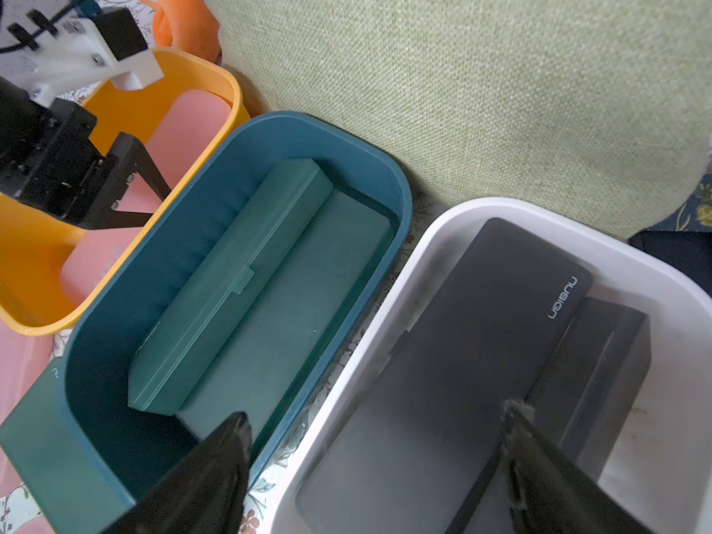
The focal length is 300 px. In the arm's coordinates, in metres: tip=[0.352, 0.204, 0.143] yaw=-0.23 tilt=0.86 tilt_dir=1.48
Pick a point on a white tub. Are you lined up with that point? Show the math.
White tub: pixel (670, 459)
Spot straight below the gripper: (399, 415)
Gap right in the picture: about 0.137 m
Gap up in the picture: about -0.017 m
Picture right, in the arm's axes = (cos(yaw), sin(yaw)) = (cos(-0.23), sin(-0.23)) = (0.974, -0.228)
Picture up, in the arm's axes = (-sin(yaw), cos(yaw)) = (0.228, 0.974)
Move = gap right * picture right + gap up * picture up = 0.137 * (0.974, -0.228) + (-0.017) * (0.228, 0.974) = (0.130, -0.048) m
Target = tip + move = (0.352, 0.204) + (0.130, -0.048) = (0.482, 0.156) m
Length of the move = sqrt(0.130^2 + (-0.048)^2) = 0.139 m
Lined up (within 0.02 m)? 0.139 >= 0.02, so no
